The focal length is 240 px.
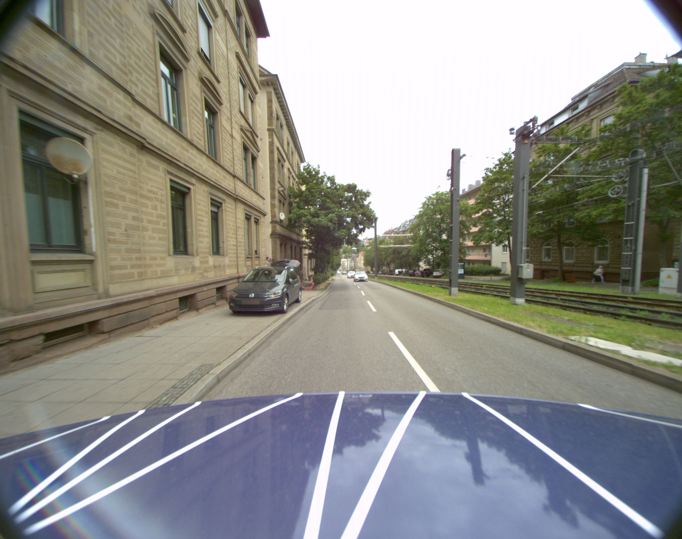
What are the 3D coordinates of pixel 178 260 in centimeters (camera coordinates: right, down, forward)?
(-500, -34, 731)

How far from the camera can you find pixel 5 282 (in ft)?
10.9

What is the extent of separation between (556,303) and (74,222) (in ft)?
50.2

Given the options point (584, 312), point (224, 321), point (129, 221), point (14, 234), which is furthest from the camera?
point (584, 312)

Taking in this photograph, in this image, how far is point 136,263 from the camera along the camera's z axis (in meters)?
5.49

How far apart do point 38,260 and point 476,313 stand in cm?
1024

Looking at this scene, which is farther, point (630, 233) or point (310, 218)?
point (310, 218)

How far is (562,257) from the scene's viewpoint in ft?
71.8

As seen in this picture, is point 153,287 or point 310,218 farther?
point 310,218

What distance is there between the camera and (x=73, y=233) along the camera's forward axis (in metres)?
4.41

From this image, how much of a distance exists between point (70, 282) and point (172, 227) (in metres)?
3.41

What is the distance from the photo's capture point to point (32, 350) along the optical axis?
3596 mm

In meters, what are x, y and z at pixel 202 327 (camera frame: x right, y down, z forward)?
(-3.90, 1.55, 6.69)

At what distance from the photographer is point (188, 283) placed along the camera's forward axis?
745 centimetres

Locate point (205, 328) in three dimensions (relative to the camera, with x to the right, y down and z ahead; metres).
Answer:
(-3.74, 1.54, 6.54)

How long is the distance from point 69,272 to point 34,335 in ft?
3.78

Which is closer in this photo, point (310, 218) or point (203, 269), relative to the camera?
point (203, 269)

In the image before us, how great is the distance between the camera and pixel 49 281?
3.92 m

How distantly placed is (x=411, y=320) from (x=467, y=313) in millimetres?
1902

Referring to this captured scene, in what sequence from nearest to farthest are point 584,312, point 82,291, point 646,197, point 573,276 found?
point 82,291 → point 584,312 → point 646,197 → point 573,276

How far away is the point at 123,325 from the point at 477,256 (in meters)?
51.6

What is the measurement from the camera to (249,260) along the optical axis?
1270 centimetres

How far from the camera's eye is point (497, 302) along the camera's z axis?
10783 millimetres
